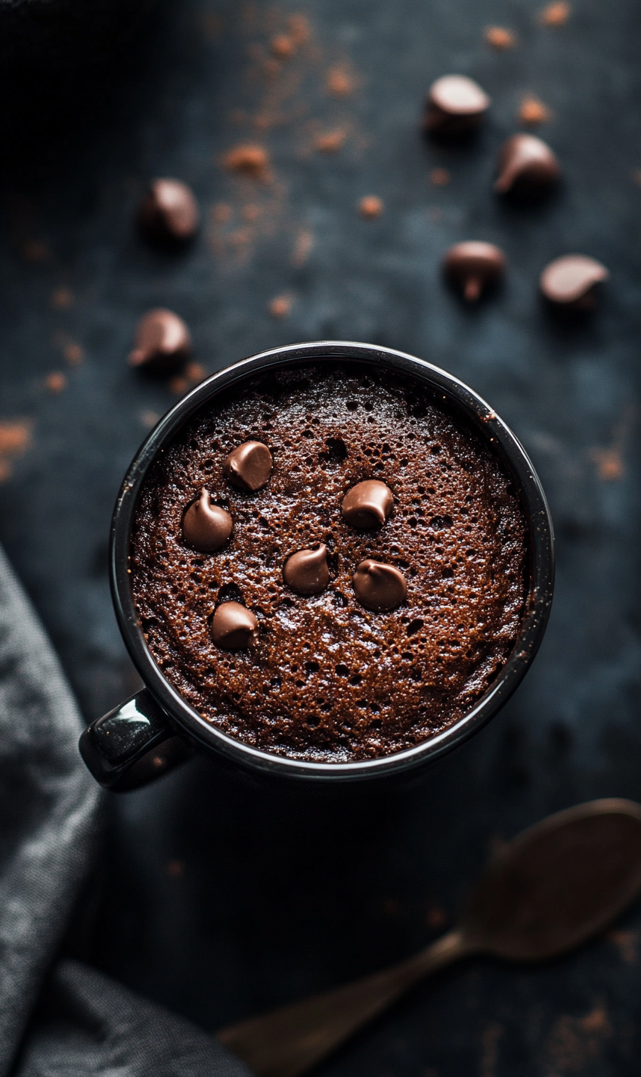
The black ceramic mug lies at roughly 0.24 meters from the camera.
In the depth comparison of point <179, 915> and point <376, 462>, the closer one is point <376, 462>.
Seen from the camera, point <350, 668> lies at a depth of 0.25 meters.
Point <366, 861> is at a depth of 0.33 meters.
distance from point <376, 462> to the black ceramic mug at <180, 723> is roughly 0.06 meters
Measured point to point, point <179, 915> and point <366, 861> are 0.05 meters apart.
